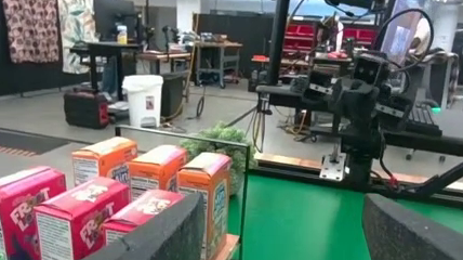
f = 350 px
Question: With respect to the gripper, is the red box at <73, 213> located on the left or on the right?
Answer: left

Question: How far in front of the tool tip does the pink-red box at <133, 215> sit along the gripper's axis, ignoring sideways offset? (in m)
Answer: approximately 0.146m

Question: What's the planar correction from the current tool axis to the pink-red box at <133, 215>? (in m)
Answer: 0.106m to the left / 0.090m down

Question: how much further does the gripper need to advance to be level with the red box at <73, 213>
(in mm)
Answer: approximately 152mm

